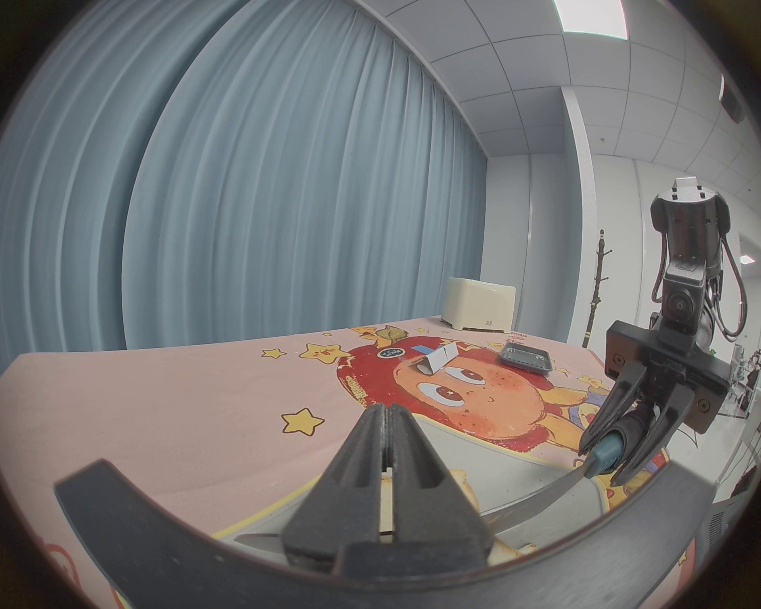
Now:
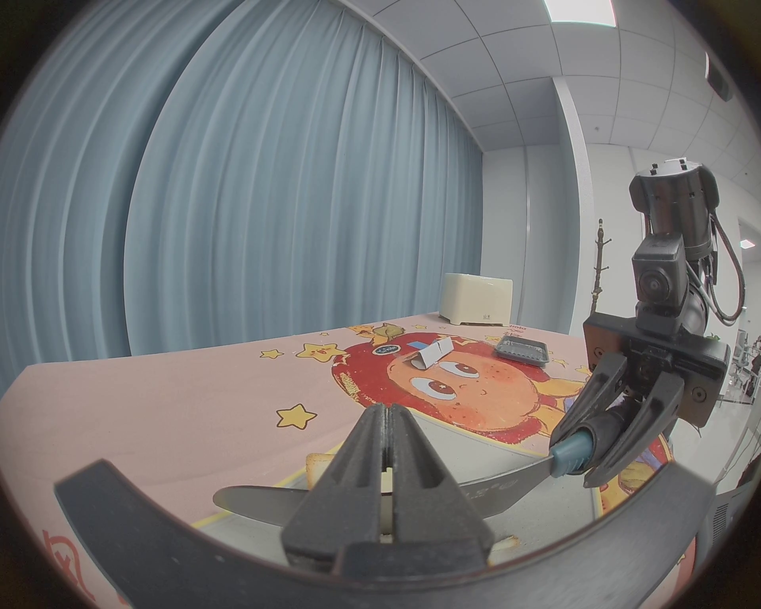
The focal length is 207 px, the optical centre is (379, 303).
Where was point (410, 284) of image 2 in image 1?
[410, 286]
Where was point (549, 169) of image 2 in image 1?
[553, 178]
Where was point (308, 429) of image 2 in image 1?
[316, 435]
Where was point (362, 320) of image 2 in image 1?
[362, 321]
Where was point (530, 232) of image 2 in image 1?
[531, 240]
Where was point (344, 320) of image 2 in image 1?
[344, 320]
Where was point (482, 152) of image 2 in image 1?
[487, 158]
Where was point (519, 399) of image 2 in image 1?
[526, 407]
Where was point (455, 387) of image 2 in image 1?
[462, 394]
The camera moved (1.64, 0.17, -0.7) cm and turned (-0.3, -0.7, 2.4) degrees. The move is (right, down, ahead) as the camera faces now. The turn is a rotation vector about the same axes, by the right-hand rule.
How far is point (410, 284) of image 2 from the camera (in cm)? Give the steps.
Match in image 1: (410, 286)
Lens distortion: small
Without the rotation = (410, 286) rotated by (0.3, 0.7, -2.4) degrees = (412, 284)
Shift in x = 412 - 410 = 2 px, too small to triangulate
Estimated depth ≈ 145.8 cm
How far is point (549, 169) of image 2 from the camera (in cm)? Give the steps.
Match in image 1: (553, 178)
Lens distortion: too large to triangulate
Estimated depth ≈ 181.6 cm
